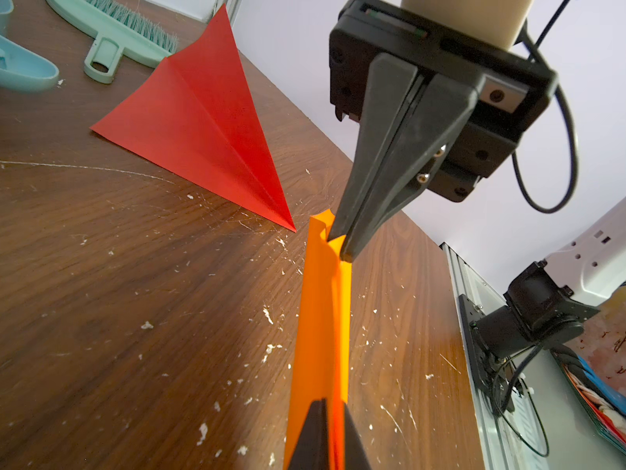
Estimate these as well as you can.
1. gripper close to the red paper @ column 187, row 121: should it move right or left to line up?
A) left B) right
A
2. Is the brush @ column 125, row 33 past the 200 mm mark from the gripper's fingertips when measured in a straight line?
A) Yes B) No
A
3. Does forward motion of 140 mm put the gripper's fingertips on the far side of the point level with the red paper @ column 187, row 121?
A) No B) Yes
A
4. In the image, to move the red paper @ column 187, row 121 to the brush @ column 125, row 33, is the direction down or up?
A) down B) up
B
